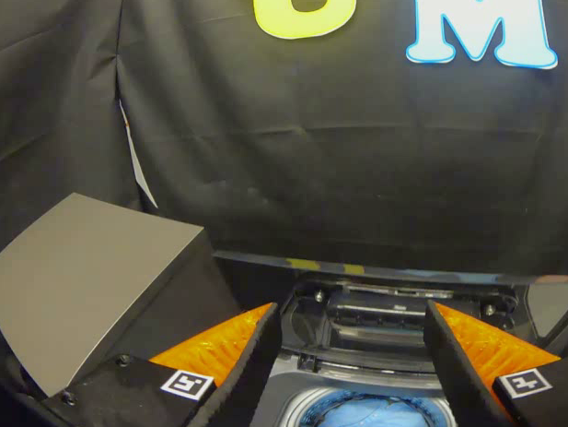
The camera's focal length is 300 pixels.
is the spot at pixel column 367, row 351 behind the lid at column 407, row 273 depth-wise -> yes
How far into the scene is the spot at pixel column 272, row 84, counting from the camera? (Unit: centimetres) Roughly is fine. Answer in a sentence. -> The distance from the camera to the spot at pixel column 272, row 84 is 74 cm.
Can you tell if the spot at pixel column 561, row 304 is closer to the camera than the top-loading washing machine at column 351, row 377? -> yes
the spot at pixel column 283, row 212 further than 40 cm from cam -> yes
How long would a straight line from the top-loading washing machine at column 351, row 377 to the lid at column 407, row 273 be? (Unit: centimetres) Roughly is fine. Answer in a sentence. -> Taking depth into account, the top-loading washing machine at column 351, row 377 and the lid at column 407, row 273 are 24 cm apart.
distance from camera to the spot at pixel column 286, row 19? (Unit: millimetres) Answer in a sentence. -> The depth of the spot at pixel column 286, row 19 is 631 mm.
